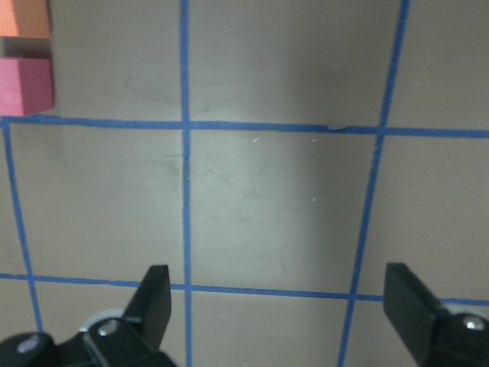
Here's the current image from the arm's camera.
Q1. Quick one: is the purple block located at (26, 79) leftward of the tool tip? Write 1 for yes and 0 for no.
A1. 1

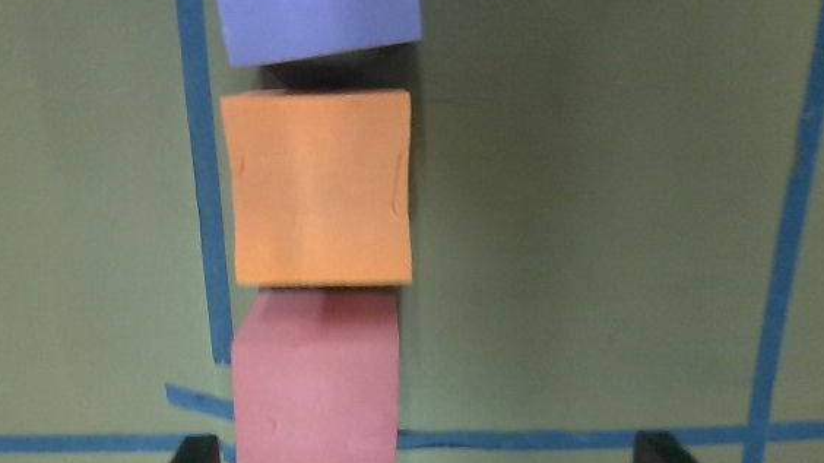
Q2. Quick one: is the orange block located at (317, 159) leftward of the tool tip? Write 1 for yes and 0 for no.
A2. 1

